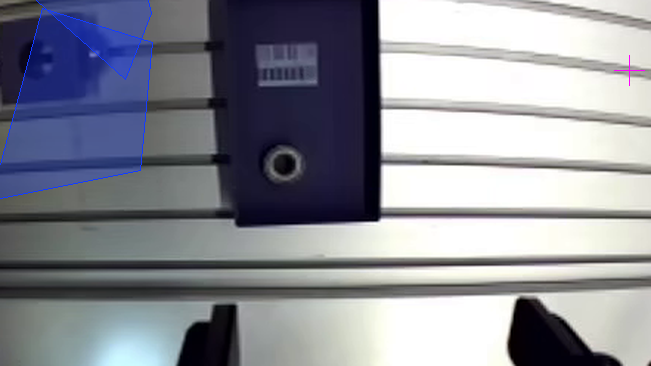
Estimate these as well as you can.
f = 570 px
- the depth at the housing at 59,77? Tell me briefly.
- Depth: 44.1 cm.
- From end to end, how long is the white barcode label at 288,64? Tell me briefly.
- That's around 5.2 cm.
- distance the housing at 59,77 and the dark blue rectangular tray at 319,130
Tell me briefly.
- ~22.9 cm
